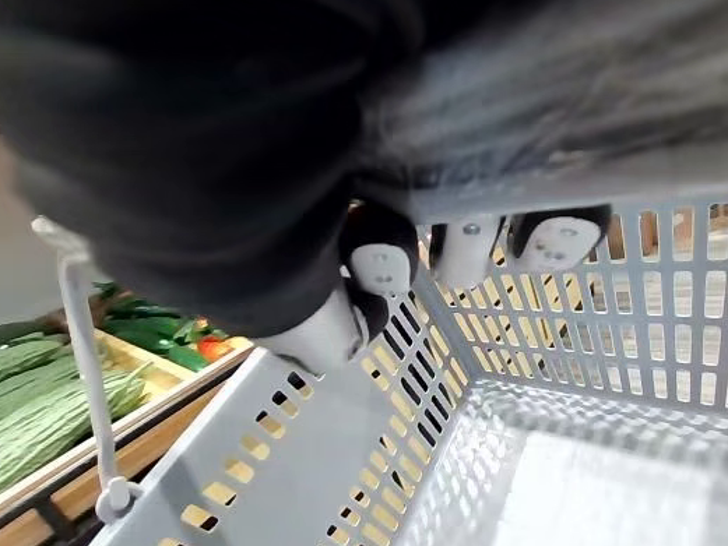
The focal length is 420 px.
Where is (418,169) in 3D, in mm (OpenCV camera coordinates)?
(10, -18, 73)

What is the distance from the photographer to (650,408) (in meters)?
0.279

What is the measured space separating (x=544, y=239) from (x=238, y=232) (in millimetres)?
60

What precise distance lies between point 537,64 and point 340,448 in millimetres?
247

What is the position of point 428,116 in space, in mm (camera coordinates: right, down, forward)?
(10, -24, 66)

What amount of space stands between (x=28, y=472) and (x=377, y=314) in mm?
564

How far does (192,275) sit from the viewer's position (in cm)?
6.8

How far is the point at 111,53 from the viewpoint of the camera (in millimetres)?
48

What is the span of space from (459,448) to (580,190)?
0.281 m

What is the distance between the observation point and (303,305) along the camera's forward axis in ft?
0.267

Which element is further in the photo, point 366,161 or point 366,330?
point 366,330

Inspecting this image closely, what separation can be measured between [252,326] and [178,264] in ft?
0.068

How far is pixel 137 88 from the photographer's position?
0.155 feet

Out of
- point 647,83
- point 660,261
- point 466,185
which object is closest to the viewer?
point 647,83

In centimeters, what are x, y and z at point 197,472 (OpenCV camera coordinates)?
(-7.8, 9.5, 19.9)

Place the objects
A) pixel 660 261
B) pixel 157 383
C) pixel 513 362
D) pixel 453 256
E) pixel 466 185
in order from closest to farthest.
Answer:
pixel 466 185 < pixel 453 256 < pixel 660 261 < pixel 513 362 < pixel 157 383

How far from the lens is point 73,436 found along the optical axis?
518 millimetres

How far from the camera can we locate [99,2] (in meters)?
0.047

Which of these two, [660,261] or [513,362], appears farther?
[513,362]

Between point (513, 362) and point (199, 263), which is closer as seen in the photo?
point (199, 263)

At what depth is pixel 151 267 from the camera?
0.220 ft

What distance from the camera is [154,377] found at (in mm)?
644

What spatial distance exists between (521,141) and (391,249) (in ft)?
0.109
